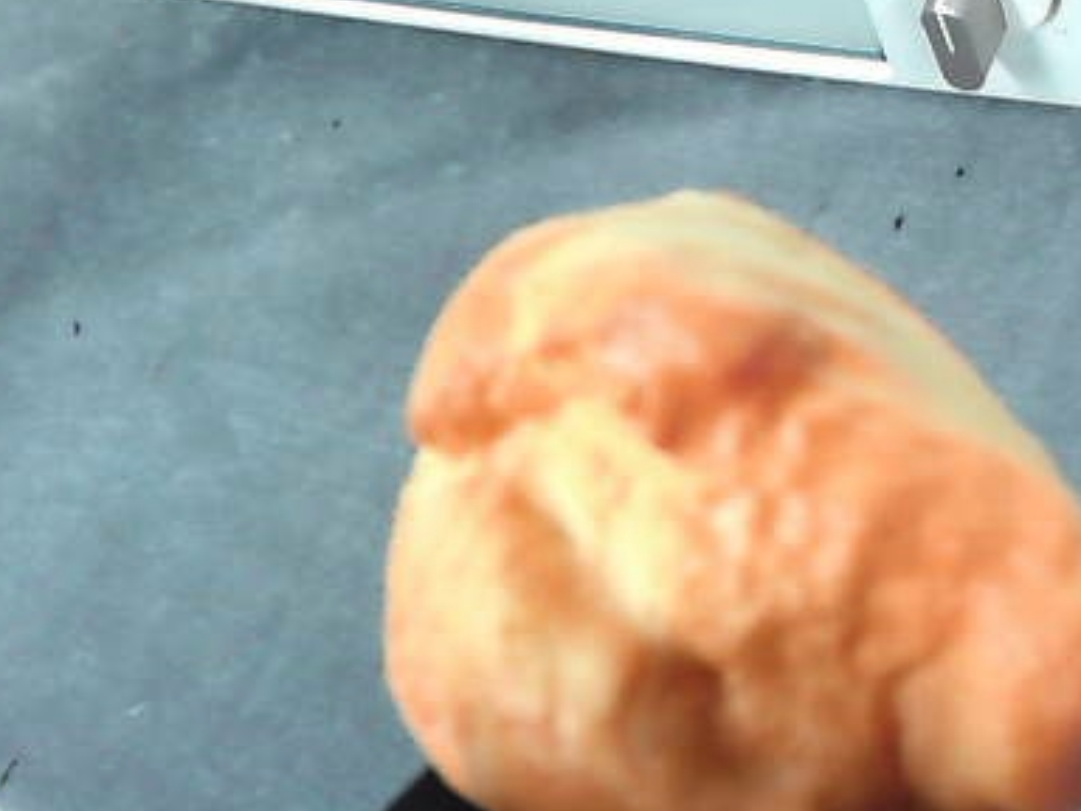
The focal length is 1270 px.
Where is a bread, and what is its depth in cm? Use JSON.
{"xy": [753, 587], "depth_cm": 7.6}
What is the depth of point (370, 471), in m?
0.405
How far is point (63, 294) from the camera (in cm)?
48.7
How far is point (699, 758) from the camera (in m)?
0.076
